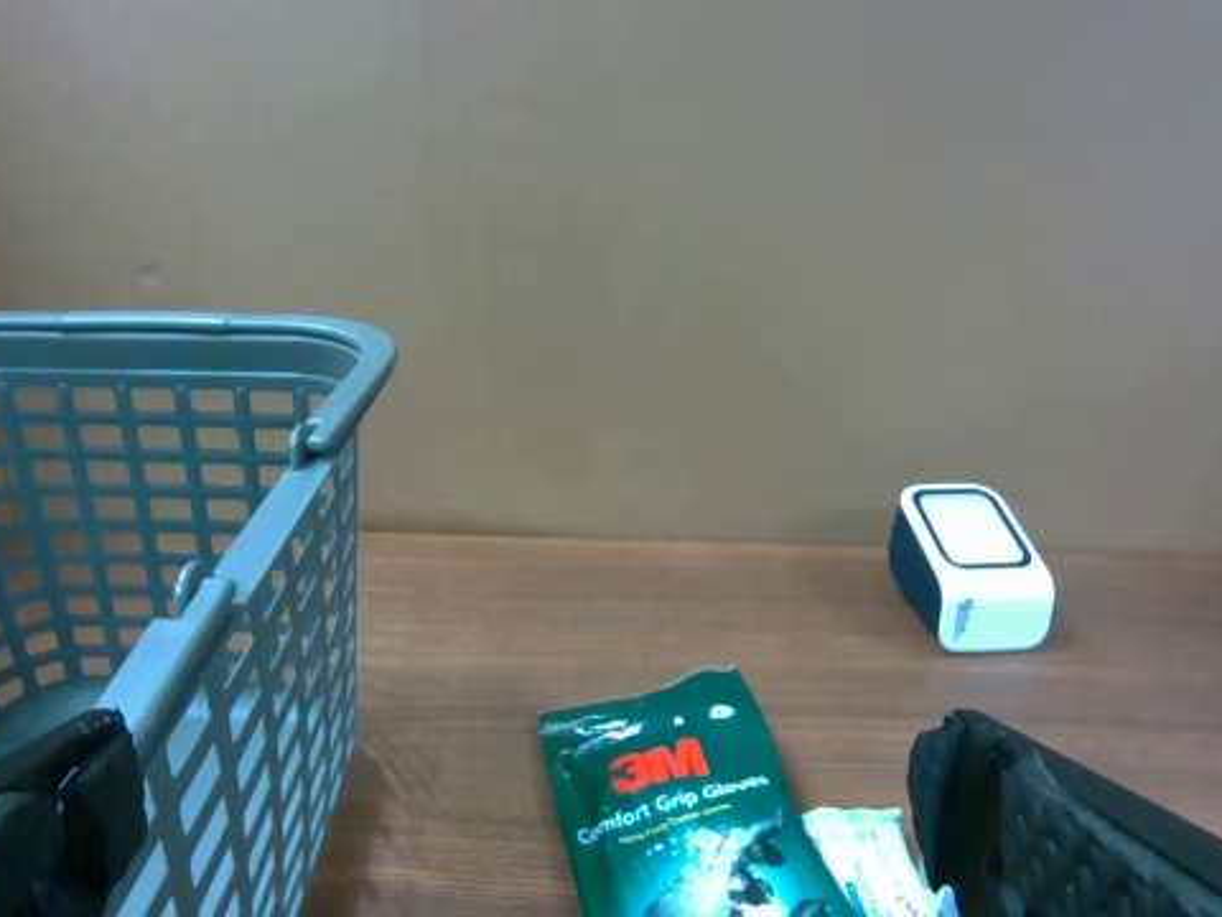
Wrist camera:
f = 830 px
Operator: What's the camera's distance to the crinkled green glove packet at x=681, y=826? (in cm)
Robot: approximately 44.6 cm
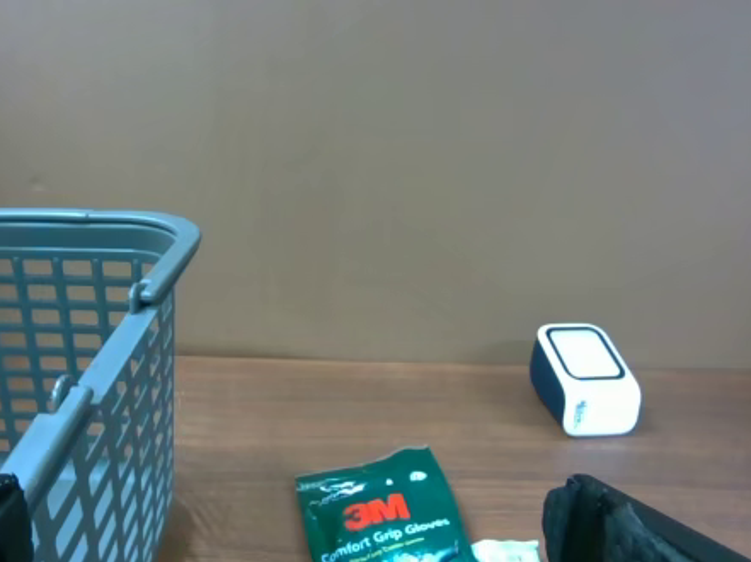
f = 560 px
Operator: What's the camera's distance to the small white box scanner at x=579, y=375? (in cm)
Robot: approximately 62.9 cm
